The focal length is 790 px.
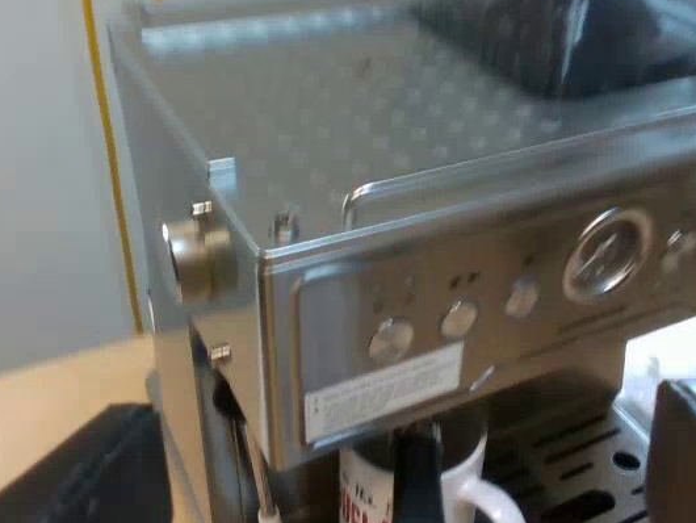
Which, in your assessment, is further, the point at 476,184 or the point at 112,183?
the point at 112,183

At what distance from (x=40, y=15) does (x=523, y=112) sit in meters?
0.413

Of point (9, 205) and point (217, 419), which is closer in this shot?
point (217, 419)

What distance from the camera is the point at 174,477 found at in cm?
57.2

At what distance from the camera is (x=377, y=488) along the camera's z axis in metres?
0.404

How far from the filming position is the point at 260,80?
1.217ft

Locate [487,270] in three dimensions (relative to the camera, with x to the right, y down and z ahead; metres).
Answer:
(0.053, 0.003, 0.300)

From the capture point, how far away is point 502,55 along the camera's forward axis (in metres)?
0.379

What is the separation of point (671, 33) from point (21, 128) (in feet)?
1.597

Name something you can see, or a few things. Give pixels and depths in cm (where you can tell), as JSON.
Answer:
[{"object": "drip tray", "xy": [583, 463], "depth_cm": 53.0}, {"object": "espresso machine", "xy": [479, 292], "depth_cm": 30.5}, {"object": "mug", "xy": [386, 515]}, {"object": "bean hopper", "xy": [583, 3], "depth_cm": 33.7}]

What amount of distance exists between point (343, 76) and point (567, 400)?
1.029 ft

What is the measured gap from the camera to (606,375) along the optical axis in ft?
1.891

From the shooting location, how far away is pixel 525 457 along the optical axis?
53.4cm

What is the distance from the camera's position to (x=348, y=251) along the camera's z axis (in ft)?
0.870

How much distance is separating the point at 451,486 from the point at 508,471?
133 mm

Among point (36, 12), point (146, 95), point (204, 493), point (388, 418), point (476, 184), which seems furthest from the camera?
point (36, 12)

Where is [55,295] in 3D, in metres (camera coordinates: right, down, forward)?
(-0.258, 0.030, 0.723)

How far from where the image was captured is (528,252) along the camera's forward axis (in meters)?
0.306
